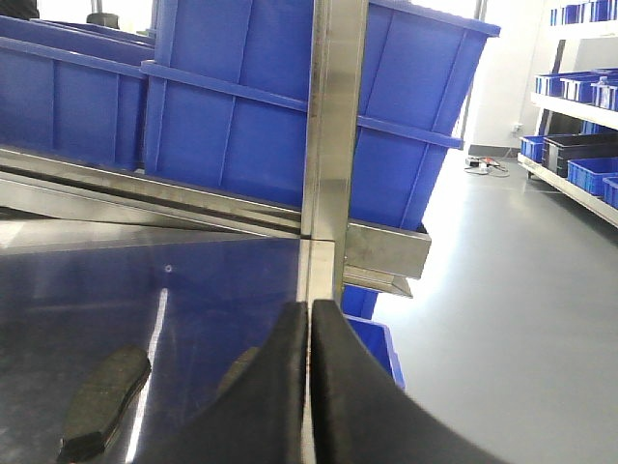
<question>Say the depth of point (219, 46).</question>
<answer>67.6 cm</answer>
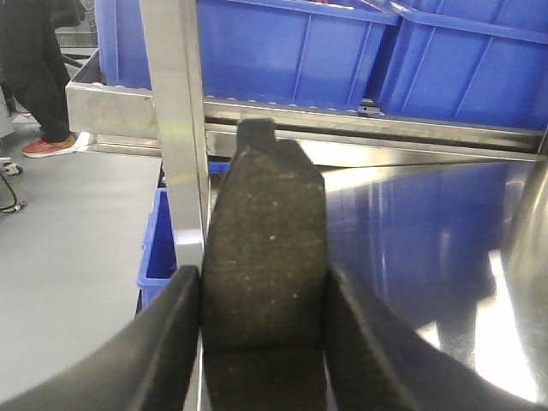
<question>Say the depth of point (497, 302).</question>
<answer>43.3 cm</answer>
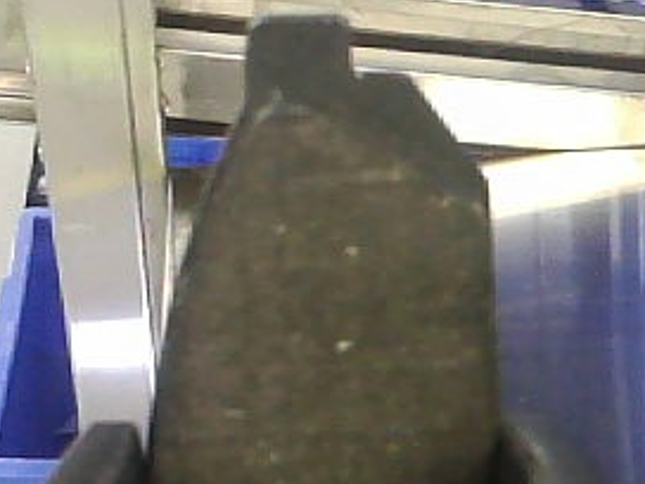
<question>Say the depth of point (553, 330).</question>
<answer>52.6 cm</answer>
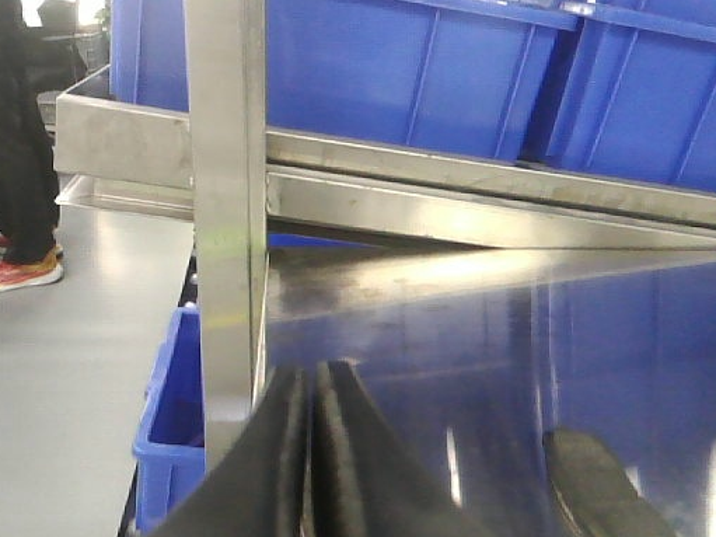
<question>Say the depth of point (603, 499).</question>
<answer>34.6 cm</answer>
